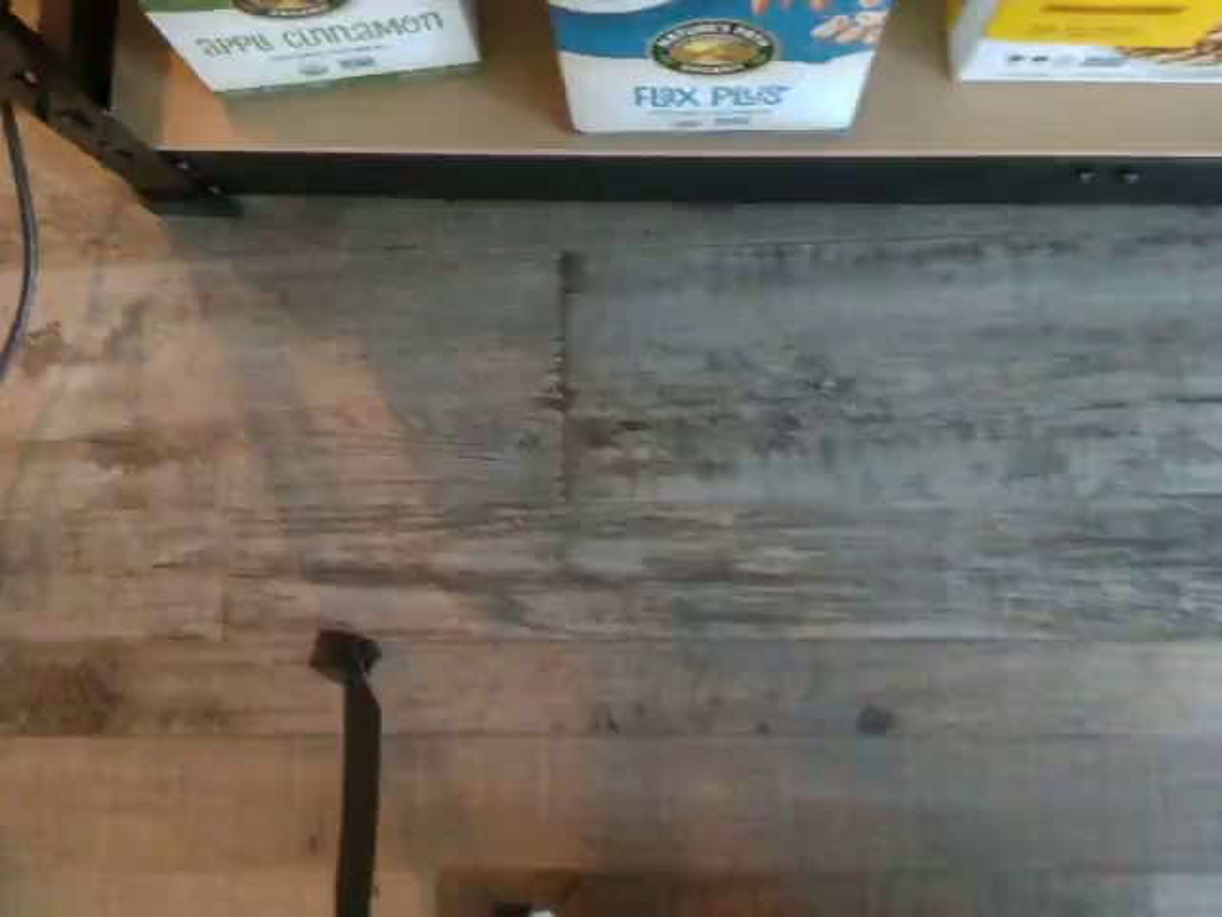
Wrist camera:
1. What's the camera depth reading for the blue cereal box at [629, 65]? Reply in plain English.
The camera sees the blue cereal box at [629, 65] at a depth of 45.9cm.
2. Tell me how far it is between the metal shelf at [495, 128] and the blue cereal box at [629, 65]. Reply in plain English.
The blue cereal box at [629, 65] lies at a distance from the metal shelf at [495, 128] of about 9.6cm.
